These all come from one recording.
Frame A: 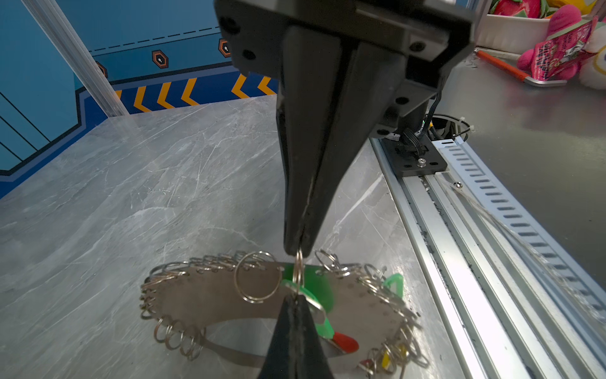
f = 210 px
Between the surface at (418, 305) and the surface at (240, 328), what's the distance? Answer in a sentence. Taking depth into account, the surface at (418, 305) and the surface at (240, 328) are 6.4 inches apart.
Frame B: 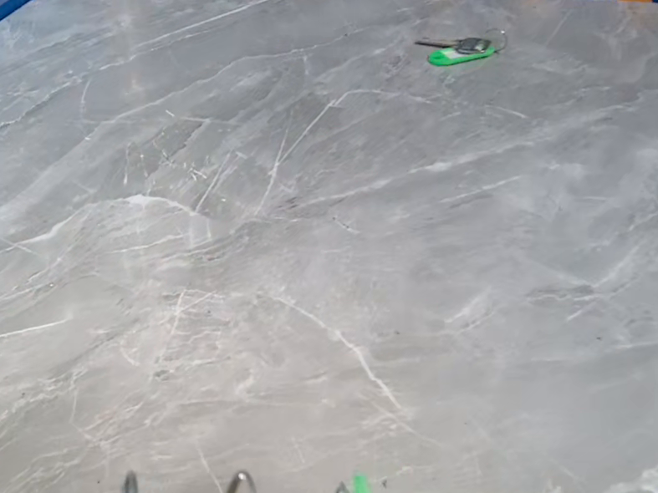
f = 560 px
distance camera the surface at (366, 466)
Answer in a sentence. The picture puts the surface at (366, 466) at a depth of 10.4 inches.
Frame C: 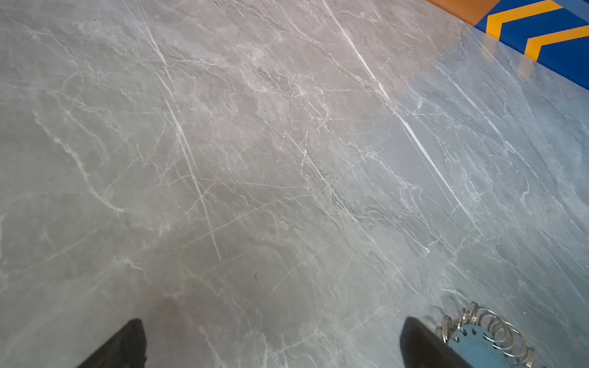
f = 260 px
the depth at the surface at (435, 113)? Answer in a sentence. Relative to the camera, the surface at (435, 113) sits at a depth of 11.8 inches.
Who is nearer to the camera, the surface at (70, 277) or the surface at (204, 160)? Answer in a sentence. From the camera's viewpoint, the closer of the surface at (70, 277) and the surface at (204, 160) is the surface at (70, 277).
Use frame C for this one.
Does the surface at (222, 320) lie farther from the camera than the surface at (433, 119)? no
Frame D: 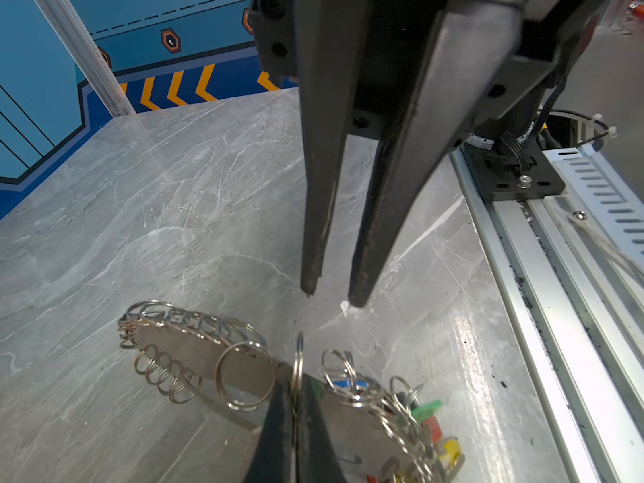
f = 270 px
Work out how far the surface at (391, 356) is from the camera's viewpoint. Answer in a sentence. The distance between the lens and the surface at (391, 356) is 8.3 inches.
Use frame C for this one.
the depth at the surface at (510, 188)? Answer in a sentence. The camera's distance to the surface at (510, 188) comes out to 11.7 inches.
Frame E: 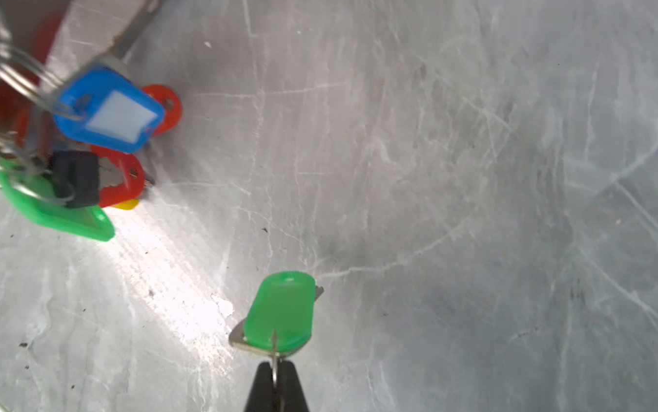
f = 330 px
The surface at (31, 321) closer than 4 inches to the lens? no
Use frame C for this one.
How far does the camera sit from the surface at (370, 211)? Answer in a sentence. The surface at (370, 211) is at a depth of 8.7 inches.
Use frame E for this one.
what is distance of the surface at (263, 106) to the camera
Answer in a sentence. The surface at (263, 106) appears at a camera distance of 6.5 inches.
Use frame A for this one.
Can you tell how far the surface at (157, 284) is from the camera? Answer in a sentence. The z-distance from the camera to the surface at (157, 284) is 4.8 inches.
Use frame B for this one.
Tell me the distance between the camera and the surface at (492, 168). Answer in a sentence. Looking through the camera, the surface at (492, 168) is about 16.5 inches away.
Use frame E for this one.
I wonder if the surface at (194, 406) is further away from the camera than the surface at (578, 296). no
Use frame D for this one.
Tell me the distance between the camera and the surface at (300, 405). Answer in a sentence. Looking through the camera, the surface at (300, 405) is about 3.1 inches away.
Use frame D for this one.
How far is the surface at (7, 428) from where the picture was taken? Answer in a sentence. The z-distance from the camera to the surface at (7, 428) is 8.0 inches.
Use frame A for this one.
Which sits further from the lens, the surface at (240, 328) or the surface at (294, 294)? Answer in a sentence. When the surface at (294, 294) and the surface at (240, 328) are compared by camera distance, the farther is the surface at (240, 328).
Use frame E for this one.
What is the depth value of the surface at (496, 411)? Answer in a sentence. The camera's distance to the surface at (496, 411) comes out to 8.4 inches.
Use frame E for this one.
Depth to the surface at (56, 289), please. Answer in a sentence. From the look of it, the surface at (56, 289) is 6.0 inches from the camera.
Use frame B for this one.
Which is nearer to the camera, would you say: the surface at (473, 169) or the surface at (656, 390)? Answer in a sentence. When the surface at (473, 169) and the surface at (656, 390) are compared by distance to the camera, the closer is the surface at (656, 390).
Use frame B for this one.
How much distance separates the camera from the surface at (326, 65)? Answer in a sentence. In camera coordinates, the surface at (326, 65) has a depth of 20.0 inches.
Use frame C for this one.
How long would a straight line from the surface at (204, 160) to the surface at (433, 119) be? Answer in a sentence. Taking depth into account, the surface at (204, 160) and the surface at (433, 119) are 9.7 inches apart.
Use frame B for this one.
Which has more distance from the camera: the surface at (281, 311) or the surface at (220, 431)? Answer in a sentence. For the surface at (220, 431) versus the surface at (281, 311), the deeper object is the surface at (281, 311).
